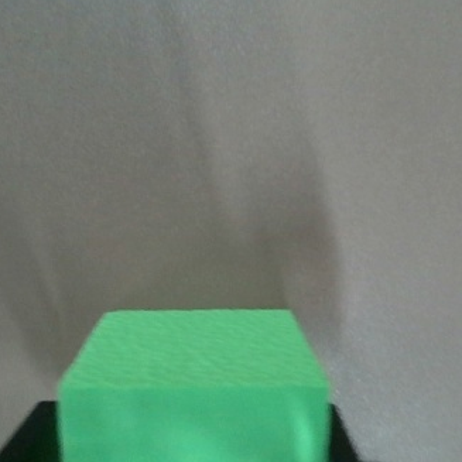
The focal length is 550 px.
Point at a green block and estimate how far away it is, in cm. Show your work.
Pixel: (195, 411)
Endpoints: (61, 442), (327, 442)
Apparent size = 327 - 61 = 266 px
Real size ≈ 5.6 cm
Distance from the camera = focal length · real size / apparent size = 550 · 5.6 / 266 = 11.6 cm
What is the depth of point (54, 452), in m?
0.15
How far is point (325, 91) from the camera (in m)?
0.17
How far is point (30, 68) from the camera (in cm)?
16.5
